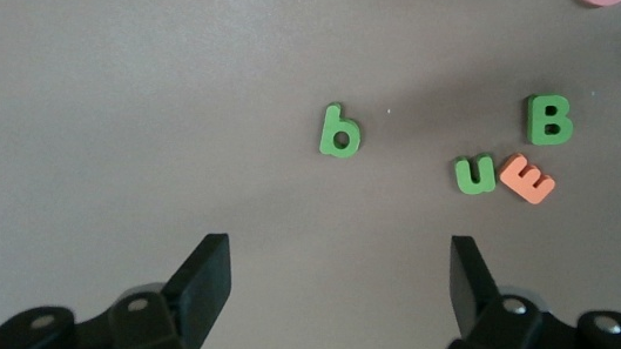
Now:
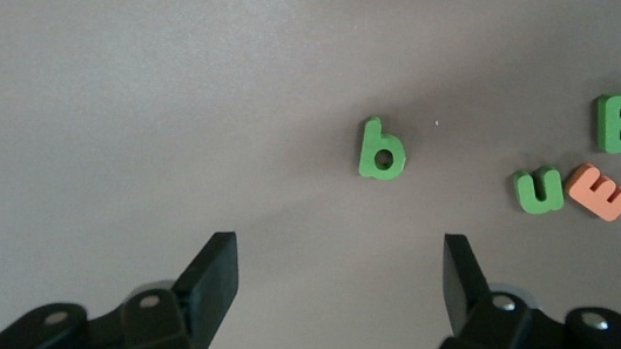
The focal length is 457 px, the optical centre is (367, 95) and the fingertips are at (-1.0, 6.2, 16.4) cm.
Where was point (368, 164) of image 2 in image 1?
[328, 143]
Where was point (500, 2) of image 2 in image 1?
[447, 10]
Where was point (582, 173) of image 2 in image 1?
[512, 161]
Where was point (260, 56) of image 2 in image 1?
[239, 46]
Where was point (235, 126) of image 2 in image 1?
[216, 105]
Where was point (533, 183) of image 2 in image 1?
[469, 167]
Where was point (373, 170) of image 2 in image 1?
[332, 149]
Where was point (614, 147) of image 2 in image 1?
[540, 140]
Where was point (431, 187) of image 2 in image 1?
[382, 166]
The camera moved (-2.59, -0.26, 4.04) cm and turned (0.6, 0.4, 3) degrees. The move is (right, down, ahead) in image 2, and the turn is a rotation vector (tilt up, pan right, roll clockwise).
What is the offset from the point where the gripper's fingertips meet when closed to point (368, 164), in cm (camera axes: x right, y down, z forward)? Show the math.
Same point in image 1: (328, 143)
Lens distortion: small
Corrected for the turn = (328, 143) rotated by (-0.6, -0.4, -3) degrees = (327, 150)
Parallax in x = 327 − 368 = -41 px
Pixels from centre = 327 − 367 = -40 px
Depth = (focal length × move right − pixels from centre × move ahead) / parallax = (457 × (-2.59) − (-40) × 4.04) / (-41) = (-1183.63 − (-161.6)) / (-41) = -1022.03 / (-41) = 24.9 cm
Right of the camera = (x − centre x) × depth / focal length = (368 − 367) × 24.9 / 457 = 0.1 cm
Down from the camera = (y − centre y) × depth / focal length = (164 − 95) × 24.9 / 457 = 3.8 cm
From the fingertips = (right, down, depth) − fingertips = (0.1, 3.8, 24.9) − (-1.0, 6.2, 16.4) = (1.1, -2.4, 8.5) cm
If I closed now, would that point be between the fingertips? no
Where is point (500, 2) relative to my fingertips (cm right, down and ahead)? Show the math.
Same point in image 1: (447, 10)
Lens distortion: small
Corrected for the turn = (447, 10) rotated by (-0.6, -0.4, -3) degrees = (439, 11)
Parallax in x = 439 − 500 = -61 px
Pixels from centre = 439 − 367 = 72 px
Depth = (focal length × move right − pixels from centre × move ahead) / parallax = (457 × (-2.59) − 72 × 4.04) / (-61) = (-1183.63 − 290.88) / (-61) = -1474.51 / (-61) = 24.2 cm
Right of the camera = (x − centre x) × depth / focal length = (500 − 367) × 24.2 / 457 = 7.0 cm
Down from the camera = (y − centre y) × depth / focal length = (2 − 95) × 24.2 / 457 = -4.9 cm
From the fingertips = (right, down, depth) − fingertips = (7.0, -4.9, 24.2) − (-1.0, 6.2, 16.4) = (8.0, -11.1, 7.8) cm
If I closed now, would that point be between the fingertips? no
